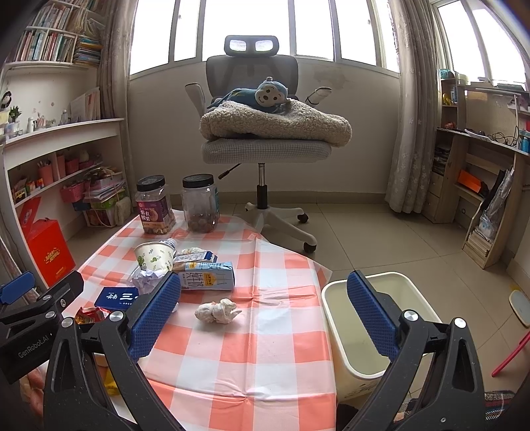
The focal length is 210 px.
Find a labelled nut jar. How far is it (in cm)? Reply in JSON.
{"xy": [154, 206], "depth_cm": 53.6}
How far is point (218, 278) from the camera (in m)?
0.369
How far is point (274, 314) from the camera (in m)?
0.328
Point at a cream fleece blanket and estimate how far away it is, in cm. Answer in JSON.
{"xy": [282, 124], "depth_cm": 61.9}
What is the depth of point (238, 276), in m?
0.423
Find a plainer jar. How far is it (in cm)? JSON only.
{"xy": [200, 207], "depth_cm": 56.7}
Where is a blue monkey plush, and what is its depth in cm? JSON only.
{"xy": [265, 94], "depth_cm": 63.0}
